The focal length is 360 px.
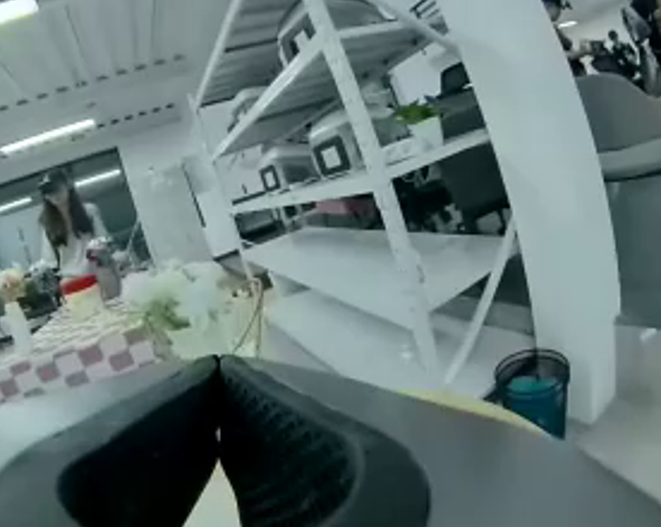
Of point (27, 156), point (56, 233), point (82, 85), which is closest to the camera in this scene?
point (56, 233)

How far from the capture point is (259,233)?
557.9cm

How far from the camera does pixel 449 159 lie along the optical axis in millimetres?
1538

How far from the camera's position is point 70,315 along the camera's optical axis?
1.49 meters

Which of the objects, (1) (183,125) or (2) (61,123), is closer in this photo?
(2) (61,123)

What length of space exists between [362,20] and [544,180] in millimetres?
802

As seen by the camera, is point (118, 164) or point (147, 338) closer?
point (147, 338)

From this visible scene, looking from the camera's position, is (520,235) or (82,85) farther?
(82,85)

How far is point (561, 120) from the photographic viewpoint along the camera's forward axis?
0.99 meters

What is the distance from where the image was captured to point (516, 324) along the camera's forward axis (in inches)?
60.86

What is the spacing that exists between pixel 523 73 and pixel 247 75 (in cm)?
172.5

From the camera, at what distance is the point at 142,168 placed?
170.52 inches

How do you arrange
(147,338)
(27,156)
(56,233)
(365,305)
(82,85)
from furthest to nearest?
(27,156) → (82,85) → (56,233) → (365,305) → (147,338)

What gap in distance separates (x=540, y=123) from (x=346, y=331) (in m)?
1.48

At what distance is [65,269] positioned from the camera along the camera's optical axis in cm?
164.6

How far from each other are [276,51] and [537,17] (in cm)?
146.1

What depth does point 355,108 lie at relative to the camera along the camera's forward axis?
0.92 m

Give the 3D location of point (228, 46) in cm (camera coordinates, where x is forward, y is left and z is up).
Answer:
(153.5, 46.7, 107.3)

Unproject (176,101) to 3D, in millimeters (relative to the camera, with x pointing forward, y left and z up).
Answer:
(4205, 2019, 2154)

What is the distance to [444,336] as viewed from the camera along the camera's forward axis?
5.660ft

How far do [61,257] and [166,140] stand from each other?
11.163 ft

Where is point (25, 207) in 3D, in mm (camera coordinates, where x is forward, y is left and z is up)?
(3574, 3900, 573)

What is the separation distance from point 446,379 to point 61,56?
144.16 inches
